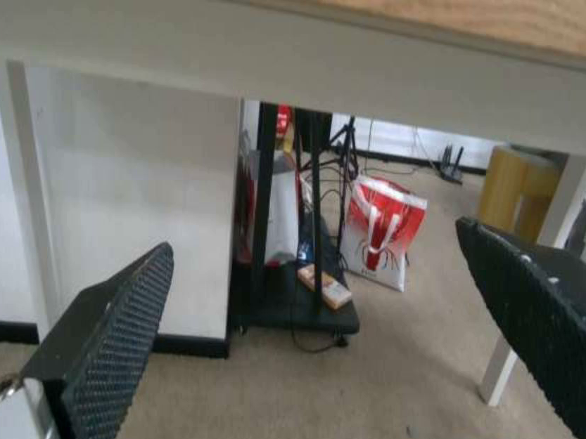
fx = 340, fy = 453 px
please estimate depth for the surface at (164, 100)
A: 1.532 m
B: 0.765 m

B: 0.765 m

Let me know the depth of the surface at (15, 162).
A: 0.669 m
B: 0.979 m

A: 0.669 m

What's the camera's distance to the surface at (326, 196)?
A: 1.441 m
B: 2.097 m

B: 2.097 m

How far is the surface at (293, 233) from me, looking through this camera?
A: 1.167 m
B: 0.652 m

A: 1.167 m

